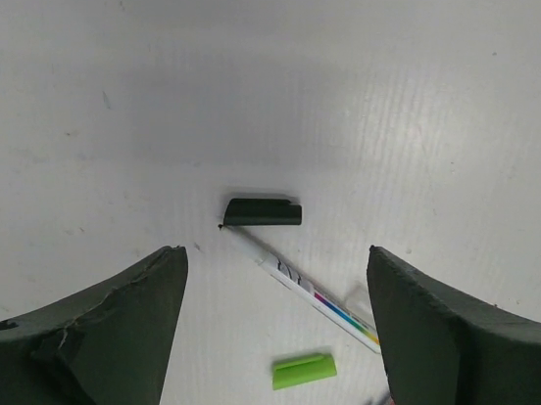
Q: How far is the green cap at [305, 371] located from the surface at [71, 329]?
a: 195 mm
b: 129 mm
A: a
Q: Range to the green cap at [305, 371]?
a: 1011 mm
b: 238 mm
c: 490 mm
d: 115 mm
A: b
Q: I'd like to know the distance between the white pen at [304, 289] and the white table at [402, 87].
a: 119 mm
b: 57 mm
A: a
Q: From the camera, how far is the black pen cap at [263, 211]?
a: 43 mm
b: 94 mm
c: 441 mm
d: 203 mm
A: d
Q: What's the range from the camera to the surface at [222, 103]?
a: 194 mm
b: 1828 mm
c: 409 mm
d: 865 mm
A: a
Q: From this vantage point, how far off is the white table at [402, 87]?
a: 273 mm
b: 91 mm
c: 131 mm
d: 189 mm
A: d
Q: How much more distant than the surface at [449, 17] is the white pen at [304, 289]?
a: 39 mm
b: 82 mm
A: a
